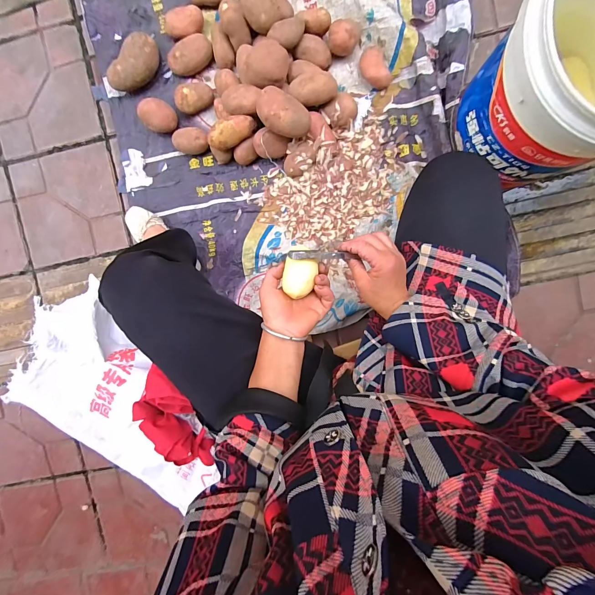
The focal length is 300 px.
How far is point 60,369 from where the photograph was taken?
794mm

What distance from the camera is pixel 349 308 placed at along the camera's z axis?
0.730 m

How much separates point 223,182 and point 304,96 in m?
0.279

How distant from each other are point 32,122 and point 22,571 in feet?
4.308

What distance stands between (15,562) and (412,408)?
1346 mm

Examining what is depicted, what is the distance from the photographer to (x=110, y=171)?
811 millimetres

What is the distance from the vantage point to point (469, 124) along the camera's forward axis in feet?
1.999

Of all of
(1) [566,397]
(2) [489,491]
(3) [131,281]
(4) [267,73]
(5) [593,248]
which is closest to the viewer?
(2) [489,491]

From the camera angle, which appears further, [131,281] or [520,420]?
[131,281]

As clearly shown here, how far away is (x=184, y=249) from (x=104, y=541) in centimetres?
92.5

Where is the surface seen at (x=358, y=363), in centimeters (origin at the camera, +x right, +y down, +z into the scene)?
(8.5, 9.1, 41.7)

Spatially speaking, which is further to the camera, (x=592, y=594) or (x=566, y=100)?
(x=566, y=100)

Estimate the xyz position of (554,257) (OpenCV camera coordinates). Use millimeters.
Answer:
(652, -102, 766)

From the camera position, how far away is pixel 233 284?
79.6 centimetres

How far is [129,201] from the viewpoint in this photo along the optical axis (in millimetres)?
813

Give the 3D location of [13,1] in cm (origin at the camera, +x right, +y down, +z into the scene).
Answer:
(-73.4, -76.6, 78.0)

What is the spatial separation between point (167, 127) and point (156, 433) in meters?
0.757

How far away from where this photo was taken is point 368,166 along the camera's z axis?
2.488 feet

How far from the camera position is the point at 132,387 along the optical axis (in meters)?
0.824

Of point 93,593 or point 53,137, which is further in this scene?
point 93,593

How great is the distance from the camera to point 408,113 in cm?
74.1

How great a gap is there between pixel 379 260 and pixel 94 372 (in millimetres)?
806

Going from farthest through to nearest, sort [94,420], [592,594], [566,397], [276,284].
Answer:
[94,420] → [276,284] → [566,397] → [592,594]
